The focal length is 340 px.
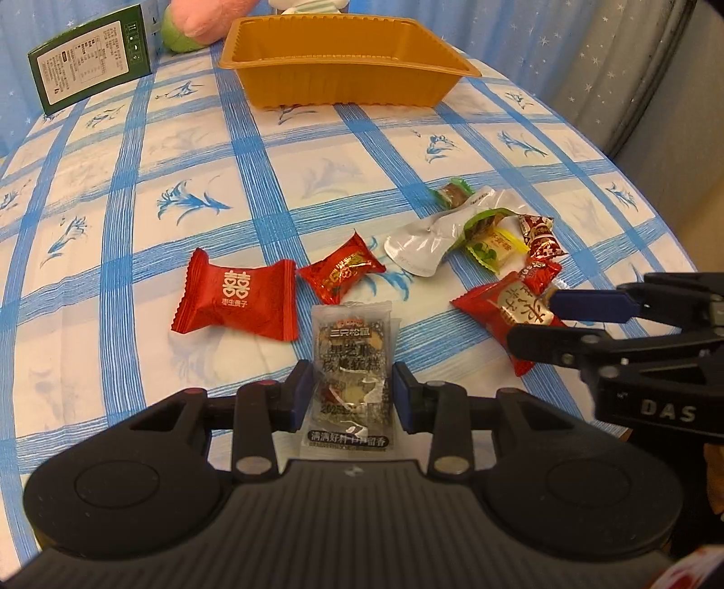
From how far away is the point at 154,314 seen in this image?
18.1cm

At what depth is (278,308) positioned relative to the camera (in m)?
0.180

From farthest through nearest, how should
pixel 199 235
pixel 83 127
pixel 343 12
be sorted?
pixel 343 12 → pixel 83 127 → pixel 199 235

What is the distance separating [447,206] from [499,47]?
869 mm

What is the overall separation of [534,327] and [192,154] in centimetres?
29.8

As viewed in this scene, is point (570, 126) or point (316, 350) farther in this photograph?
point (570, 126)

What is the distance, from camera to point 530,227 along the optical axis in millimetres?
242

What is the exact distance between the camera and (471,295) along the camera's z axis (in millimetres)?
200

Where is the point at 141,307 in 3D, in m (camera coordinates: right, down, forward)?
(-0.133, 0.013, 0.182)

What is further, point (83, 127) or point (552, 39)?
point (552, 39)

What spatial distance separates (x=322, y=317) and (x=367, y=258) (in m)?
0.053

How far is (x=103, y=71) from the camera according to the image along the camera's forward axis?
32.5cm

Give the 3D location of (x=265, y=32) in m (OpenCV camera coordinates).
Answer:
(-0.120, -0.350, 0.357)

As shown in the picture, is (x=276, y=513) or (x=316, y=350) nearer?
(x=276, y=513)

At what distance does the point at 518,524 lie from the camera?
0.041 meters

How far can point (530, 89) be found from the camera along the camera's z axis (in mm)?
865

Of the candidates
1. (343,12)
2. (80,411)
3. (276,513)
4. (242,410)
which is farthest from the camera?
(343,12)

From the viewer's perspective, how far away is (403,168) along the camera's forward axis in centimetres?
27.8

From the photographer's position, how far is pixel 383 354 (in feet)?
0.496

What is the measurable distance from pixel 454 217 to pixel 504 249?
1.72 inches

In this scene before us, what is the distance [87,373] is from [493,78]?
637mm

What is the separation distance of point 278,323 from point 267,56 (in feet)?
1.343

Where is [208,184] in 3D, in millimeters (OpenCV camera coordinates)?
(-116, -82, 246)
